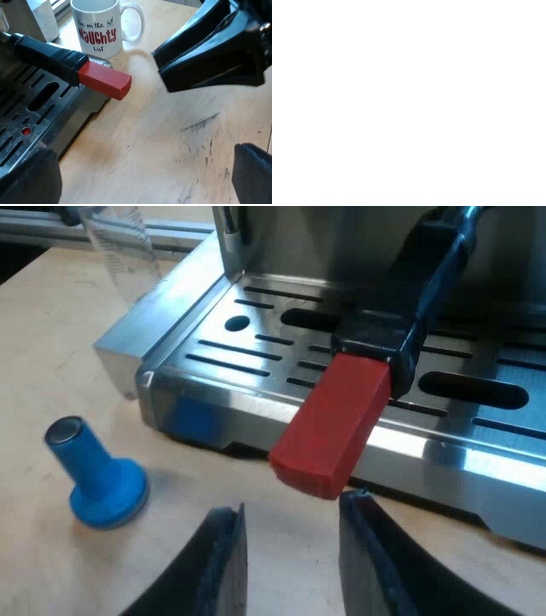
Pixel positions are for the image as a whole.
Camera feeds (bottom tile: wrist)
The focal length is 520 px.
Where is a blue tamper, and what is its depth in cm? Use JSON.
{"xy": [94, 475], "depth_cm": 32.0}
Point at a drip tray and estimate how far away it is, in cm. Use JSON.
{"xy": [256, 351], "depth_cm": 34.2}
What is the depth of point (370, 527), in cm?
9.3
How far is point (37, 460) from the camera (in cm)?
39.7
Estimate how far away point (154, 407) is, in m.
0.35
